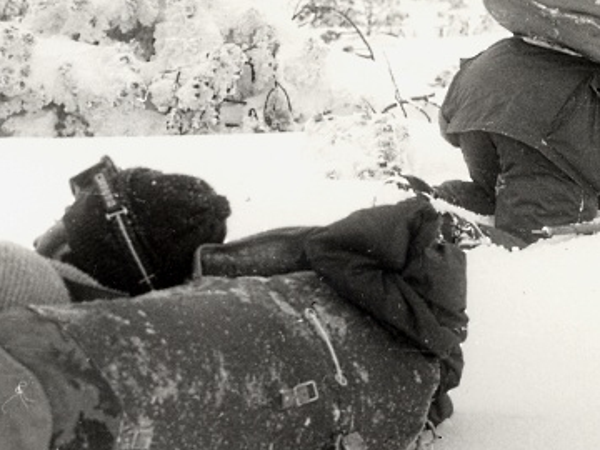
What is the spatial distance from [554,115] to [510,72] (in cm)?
21

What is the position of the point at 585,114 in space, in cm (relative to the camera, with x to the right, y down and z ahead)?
(94, -37, 348)

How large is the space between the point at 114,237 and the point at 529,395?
0.98m

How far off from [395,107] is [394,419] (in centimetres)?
246

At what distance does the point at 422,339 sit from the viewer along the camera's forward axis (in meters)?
1.90

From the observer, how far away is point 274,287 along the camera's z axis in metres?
1.87

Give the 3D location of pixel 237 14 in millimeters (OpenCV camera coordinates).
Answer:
(-251, -844, 4100)

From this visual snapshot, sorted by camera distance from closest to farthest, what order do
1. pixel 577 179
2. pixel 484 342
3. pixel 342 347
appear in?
pixel 342 347
pixel 484 342
pixel 577 179

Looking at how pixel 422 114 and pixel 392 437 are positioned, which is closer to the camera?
pixel 392 437

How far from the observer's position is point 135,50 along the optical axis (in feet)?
13.0

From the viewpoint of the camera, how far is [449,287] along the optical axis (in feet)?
6.35

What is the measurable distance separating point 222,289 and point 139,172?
1.01 ft

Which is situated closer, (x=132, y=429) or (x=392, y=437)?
(x=132, y=429)

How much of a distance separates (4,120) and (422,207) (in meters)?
2.38

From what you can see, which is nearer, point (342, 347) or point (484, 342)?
point (342, 347)

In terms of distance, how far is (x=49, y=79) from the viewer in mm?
3887

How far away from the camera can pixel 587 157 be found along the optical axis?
349 cm

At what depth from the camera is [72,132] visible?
12.7 feet

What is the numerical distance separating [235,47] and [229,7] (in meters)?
0.16

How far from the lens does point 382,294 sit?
1883mm

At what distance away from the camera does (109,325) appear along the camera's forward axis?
5.28 ft

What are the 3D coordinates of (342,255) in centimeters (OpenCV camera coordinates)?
(8, 6, 192)

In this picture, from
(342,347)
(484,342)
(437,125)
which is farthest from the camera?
(437,125)
